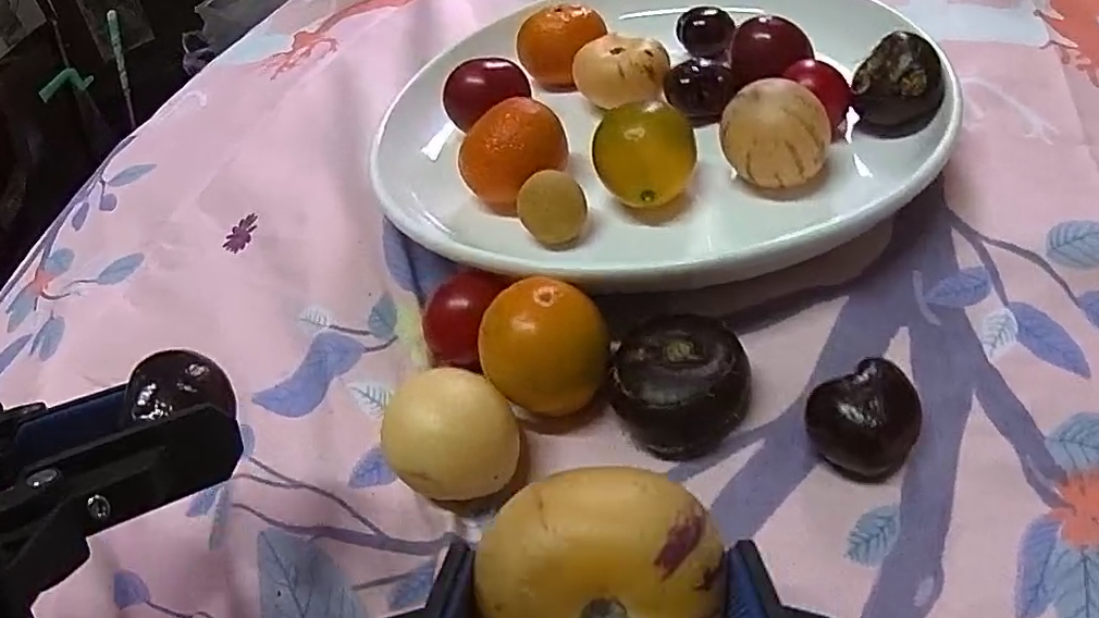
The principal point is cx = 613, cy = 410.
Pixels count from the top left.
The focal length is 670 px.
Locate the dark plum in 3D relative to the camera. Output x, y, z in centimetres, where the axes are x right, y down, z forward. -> (6.7, 0.6, 16.6)
